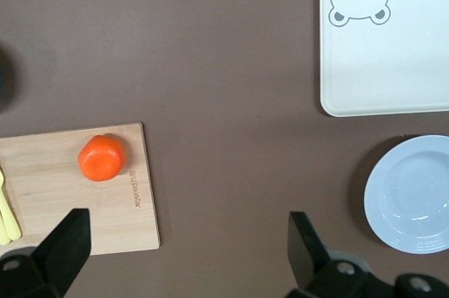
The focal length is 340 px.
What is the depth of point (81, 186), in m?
0.599
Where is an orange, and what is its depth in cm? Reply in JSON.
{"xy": [101, 159], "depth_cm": 53.1}
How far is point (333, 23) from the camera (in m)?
0.566
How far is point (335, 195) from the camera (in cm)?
61.7
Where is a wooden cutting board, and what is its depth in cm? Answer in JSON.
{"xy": [45, 185], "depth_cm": 59.8}
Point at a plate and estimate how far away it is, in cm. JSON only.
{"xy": [425, 191], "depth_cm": 60.5}
